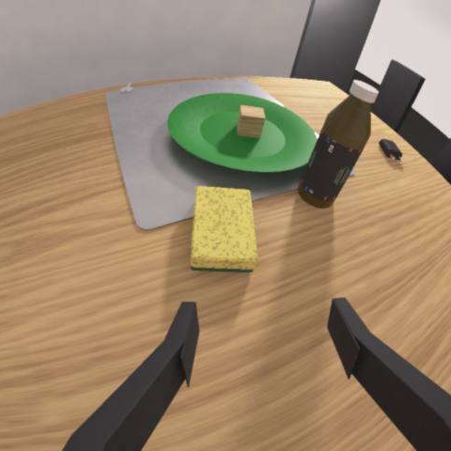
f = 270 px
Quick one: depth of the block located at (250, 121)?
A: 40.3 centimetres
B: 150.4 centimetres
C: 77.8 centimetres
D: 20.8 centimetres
A
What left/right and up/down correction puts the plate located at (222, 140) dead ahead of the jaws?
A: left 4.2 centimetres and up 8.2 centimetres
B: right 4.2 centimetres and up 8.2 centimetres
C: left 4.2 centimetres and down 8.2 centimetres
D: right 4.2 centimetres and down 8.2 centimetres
A
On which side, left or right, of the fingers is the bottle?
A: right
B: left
A
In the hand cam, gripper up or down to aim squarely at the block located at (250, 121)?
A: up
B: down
A
